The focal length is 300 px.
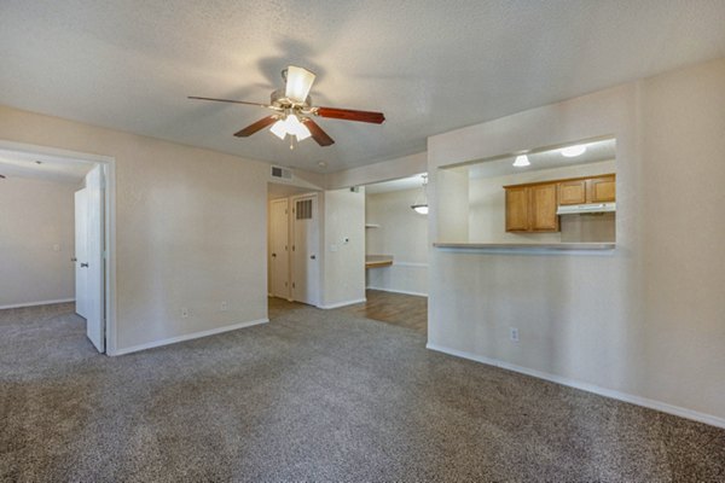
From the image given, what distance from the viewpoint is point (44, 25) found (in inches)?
68.1

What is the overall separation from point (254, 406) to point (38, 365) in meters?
2.58

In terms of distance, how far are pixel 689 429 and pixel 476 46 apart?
9.66ft

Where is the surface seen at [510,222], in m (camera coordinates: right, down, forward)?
(2.67, -0.34, 5.41)

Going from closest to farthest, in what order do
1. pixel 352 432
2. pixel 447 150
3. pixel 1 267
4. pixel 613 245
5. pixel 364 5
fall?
1. pixel 364 5
2. pixel 352 432
3. pixel 613 245
4. pixel 447 150
5. pixel 1 267

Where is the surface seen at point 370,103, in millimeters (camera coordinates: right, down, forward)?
(70, -1229, 2668)

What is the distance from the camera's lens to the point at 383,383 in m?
2.72

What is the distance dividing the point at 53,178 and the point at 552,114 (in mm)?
8143

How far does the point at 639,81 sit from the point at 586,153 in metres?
2.16

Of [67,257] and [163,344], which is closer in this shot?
[163,344]

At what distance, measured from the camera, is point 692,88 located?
217cm

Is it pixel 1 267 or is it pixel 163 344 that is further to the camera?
pixel 1 267

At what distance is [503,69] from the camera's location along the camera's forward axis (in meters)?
2.17

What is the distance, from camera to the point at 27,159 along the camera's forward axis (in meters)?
4.37

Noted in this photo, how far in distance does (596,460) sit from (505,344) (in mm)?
1341

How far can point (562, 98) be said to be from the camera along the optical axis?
8.57ft

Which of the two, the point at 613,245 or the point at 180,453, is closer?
the point at 180,453

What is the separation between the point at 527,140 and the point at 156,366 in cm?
432

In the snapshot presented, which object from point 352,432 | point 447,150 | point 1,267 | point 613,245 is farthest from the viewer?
point 1,267

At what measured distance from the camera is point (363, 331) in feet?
14.0

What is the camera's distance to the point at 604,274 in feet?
8.27

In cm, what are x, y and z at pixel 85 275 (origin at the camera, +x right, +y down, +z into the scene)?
(-411, 51, 445)

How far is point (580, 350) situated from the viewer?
263 cm
